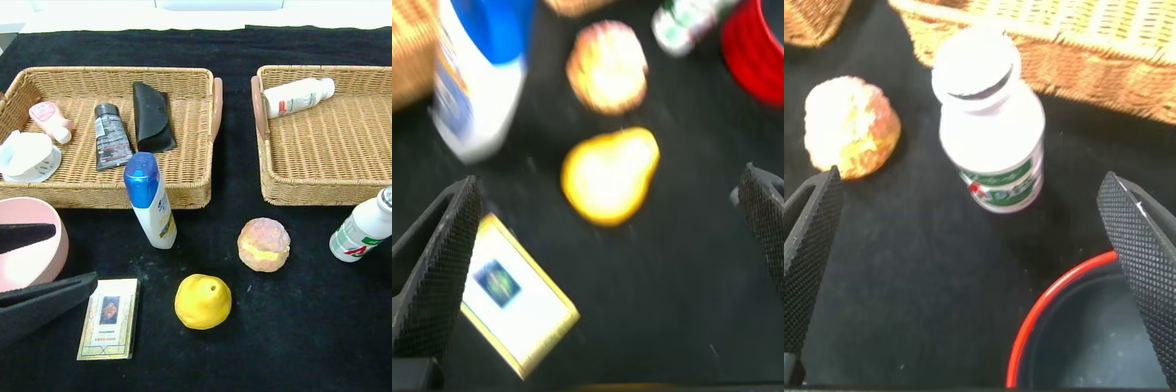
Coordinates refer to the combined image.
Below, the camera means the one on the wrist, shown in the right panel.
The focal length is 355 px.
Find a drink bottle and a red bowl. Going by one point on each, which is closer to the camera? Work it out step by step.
Drink bottle: at (991, 119), depth ≈ 14.3 cm
Red bowl: at (1109, 325), depth ≈ 21.9 cm
Depths: 14.3 < 21.9
Closer: drink bottle
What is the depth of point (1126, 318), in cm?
21.8
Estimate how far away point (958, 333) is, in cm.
23.9
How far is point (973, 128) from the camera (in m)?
0.148
